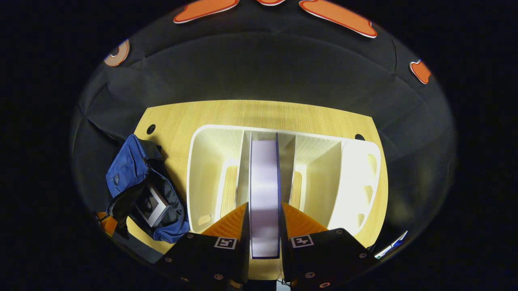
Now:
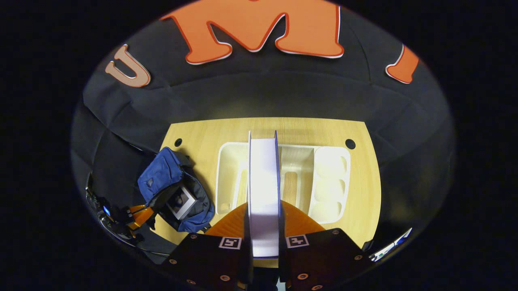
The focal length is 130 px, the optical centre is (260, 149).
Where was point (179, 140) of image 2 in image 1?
[153, 126]
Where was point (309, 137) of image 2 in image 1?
[315, 128]
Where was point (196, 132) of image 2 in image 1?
[173, 117]
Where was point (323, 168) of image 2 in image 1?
[350, 171]
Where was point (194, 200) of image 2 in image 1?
[165, 206]
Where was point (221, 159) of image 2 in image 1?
[196, 150]
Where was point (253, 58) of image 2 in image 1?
[265, 13]
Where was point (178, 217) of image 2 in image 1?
[150, 224]
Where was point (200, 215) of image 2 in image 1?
[174, 225]
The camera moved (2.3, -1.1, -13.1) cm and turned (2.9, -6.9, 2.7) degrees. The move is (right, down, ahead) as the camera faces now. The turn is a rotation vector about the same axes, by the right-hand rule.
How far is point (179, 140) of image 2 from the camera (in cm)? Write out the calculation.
Match in image 1: (153, 126)
Lens distortion: too large to triangulate
Estimated depth ≈ 59.3 cm
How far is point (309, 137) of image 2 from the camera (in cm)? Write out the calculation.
Match in image 1: (315, 128)
Lens distortion: small
Without the rotation = (315, 128) rotated by (-2.9, 6.9, -2.7) degrees = (333, 131)
Parallax in x = 333 - 309 = 24 px
Pixels from centre = 333 - 260 = 73 px
Depth = (focal length * move right - pixels from centre * move ahead) / parallax = (130 * 2.3 - 73 * (-13.1)) / 24 = (299 - (-956.3)) / 24 = 1255.3 / 24 = 52.3 cm
